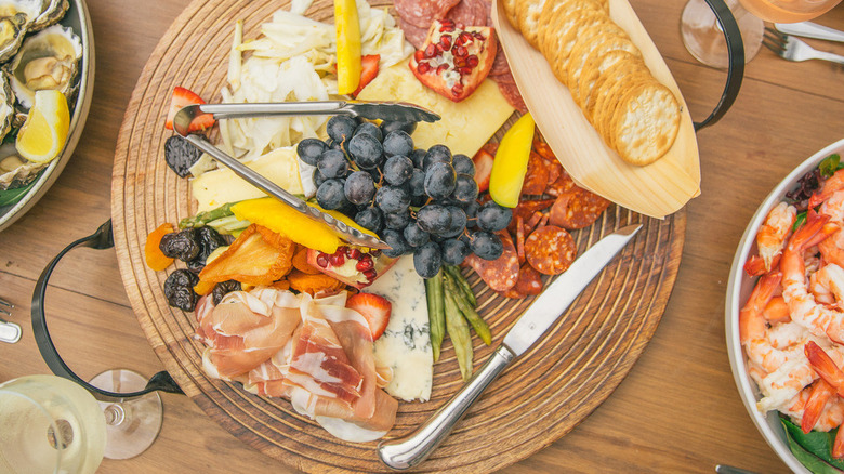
In camera coordinates, the bunch of black grapes has a depth of 14.9 in.
Seen from the camera, the blue cheese wedge at pixel [406, 332] lies at a depth of 16.6 in.
The z-distance from the camera to the sliced dried fruit at pixel [252, 259] is 15.9 in.
